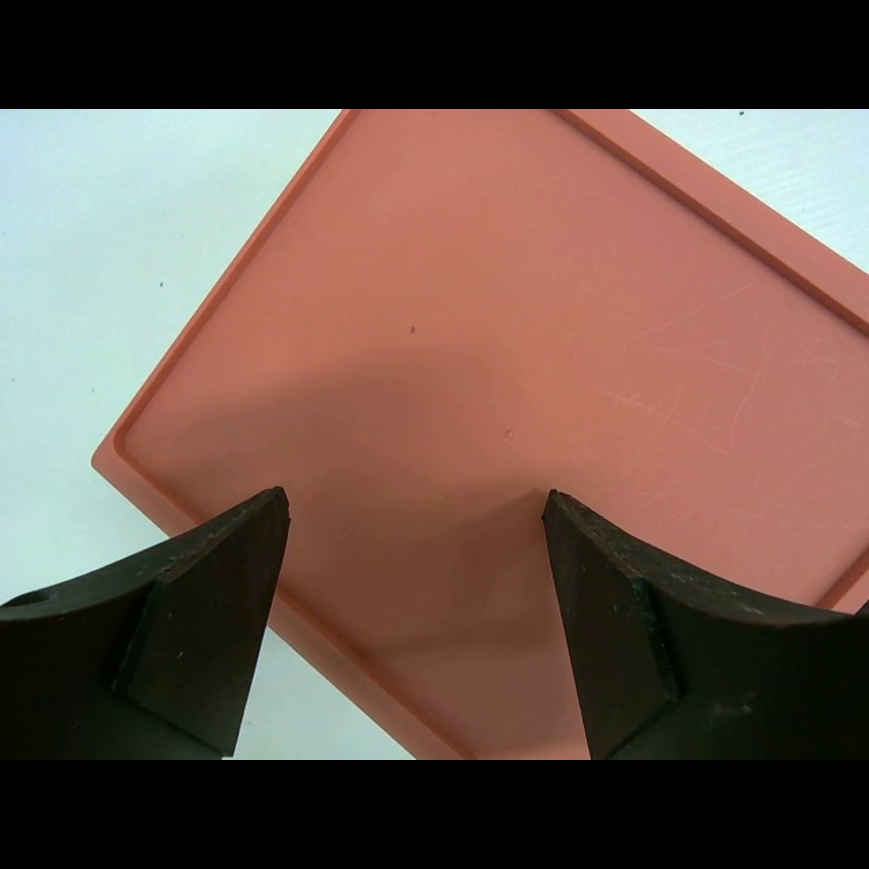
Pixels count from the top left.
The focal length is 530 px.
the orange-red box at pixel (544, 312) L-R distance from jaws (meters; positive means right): 0.037
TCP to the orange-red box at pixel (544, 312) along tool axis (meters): 0.043
